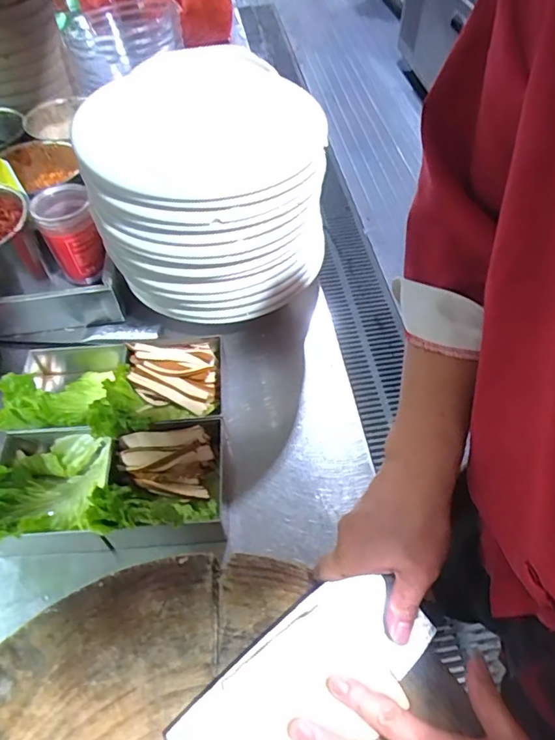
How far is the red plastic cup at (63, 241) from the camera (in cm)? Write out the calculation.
Opposite edges: (53, 186), (85, 285)
Actual size ≈ 15.2 cm
Apparent size = √((85 - 53)² + (285 - 186)²) = 104 px
Focal length ≈ 520 px
Depth = focal length · actual size / apparent size = 520 · 15.2 / 104 = 76.0 cm
